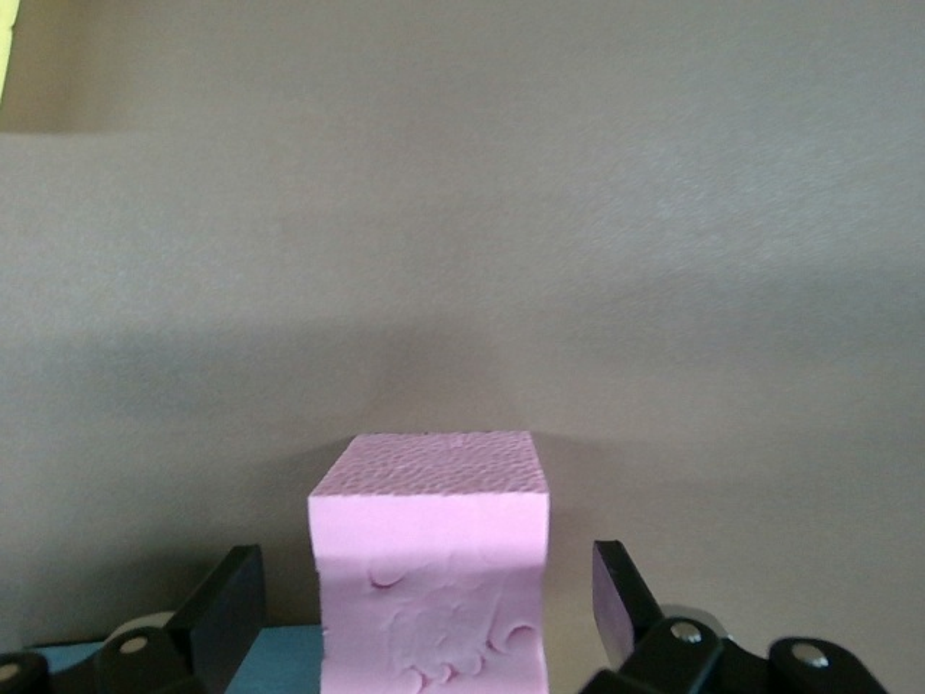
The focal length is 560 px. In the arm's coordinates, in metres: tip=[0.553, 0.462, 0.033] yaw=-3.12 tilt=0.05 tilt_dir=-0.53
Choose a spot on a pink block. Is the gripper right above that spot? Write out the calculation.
Pink block: pixel (428, 524)
Spot straight below the gripper: (429, 552)
Gap right in the picture ≈ 0.003 m
Gap up in the picture ≈ 0.020 m
Picture right, in the arm's axes = (cos(yaw), sin(yaw)) = (cos(-3.12), sin(-3.12)) = (-1.000, -0.022)
Picture up, in the arm's axes = (-sin(yaw), cos(yaw)) = (0.022, -1.000)
Move = gap right · picture right + gap up · picture up = 0.003 · (-1.000, -0.022) + 0.020 · (0.022, -1.000) = (-0.003, -0.020) m
Goal = tip + move = (0.553, 0.462) + (-0.003, -0.020) = (0.550, 0.442) m
Length of the move = √((-0.003)² + (-0.020)²) = 0.02022 m
Lined up (within 0.02 m)? 0.02022 ≥ 0.02, so no
